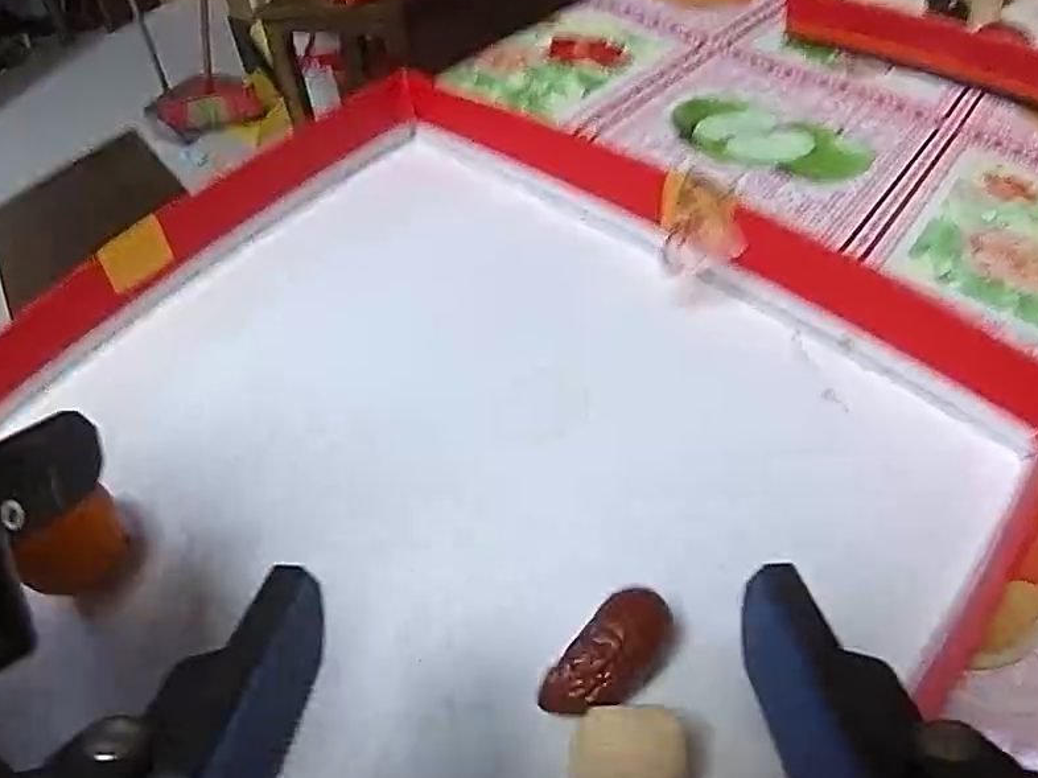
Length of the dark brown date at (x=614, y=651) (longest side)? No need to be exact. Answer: 3 cm.
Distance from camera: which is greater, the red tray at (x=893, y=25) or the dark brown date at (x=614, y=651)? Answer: The red tray.
